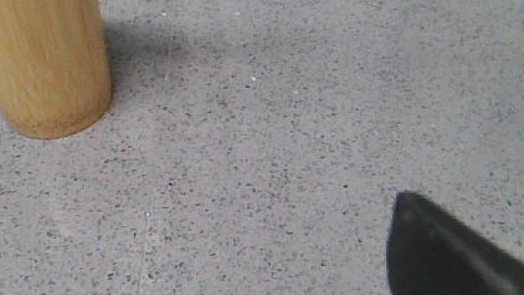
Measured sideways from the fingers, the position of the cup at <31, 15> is 0.086 metres to the left.
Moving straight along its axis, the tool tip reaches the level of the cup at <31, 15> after 0.220 metres.
